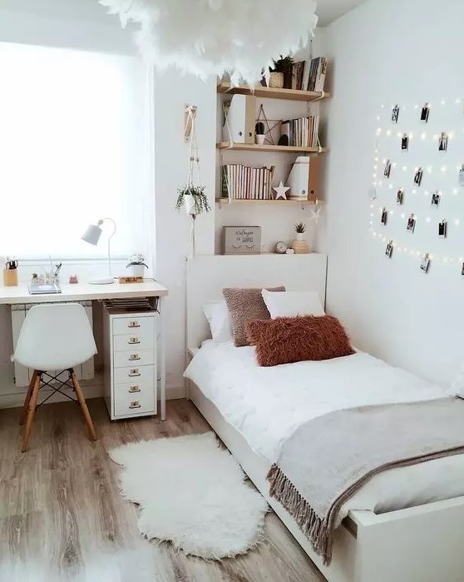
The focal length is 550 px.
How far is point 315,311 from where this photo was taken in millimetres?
3633

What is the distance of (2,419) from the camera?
11.7 feet

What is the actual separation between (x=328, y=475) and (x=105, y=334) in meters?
2.08

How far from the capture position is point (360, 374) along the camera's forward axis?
2.99 metres

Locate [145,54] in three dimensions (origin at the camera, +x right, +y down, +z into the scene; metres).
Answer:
(-0.26, -0.70, 1.64)

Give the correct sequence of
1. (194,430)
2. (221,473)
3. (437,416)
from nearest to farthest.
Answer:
(437,416), (221,473), (194,430)

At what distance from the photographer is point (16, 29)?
335 centimetres

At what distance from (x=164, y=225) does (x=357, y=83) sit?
160 centimetres

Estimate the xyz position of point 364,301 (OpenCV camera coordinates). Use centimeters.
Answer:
(89, 7, 374)

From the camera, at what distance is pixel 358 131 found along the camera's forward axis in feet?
12.1

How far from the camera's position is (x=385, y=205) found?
3469 mm

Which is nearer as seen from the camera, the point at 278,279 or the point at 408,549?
the point at 408,549

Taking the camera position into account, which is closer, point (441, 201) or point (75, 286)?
point (441, 201)

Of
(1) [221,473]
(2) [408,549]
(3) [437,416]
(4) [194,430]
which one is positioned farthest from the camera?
(4) [194,430]

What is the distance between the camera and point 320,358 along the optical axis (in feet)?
10.8

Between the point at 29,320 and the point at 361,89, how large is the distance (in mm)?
2545

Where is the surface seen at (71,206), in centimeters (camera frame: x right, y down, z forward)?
(-109, -58, 377)

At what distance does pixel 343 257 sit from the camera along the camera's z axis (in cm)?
397

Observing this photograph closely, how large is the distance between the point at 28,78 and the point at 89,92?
0.38m

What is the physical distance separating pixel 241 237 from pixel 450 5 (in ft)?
6.31

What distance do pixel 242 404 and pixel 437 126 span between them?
1807 mm

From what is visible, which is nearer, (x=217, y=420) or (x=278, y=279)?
(x=217, y=420)

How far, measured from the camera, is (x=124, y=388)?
137 inches
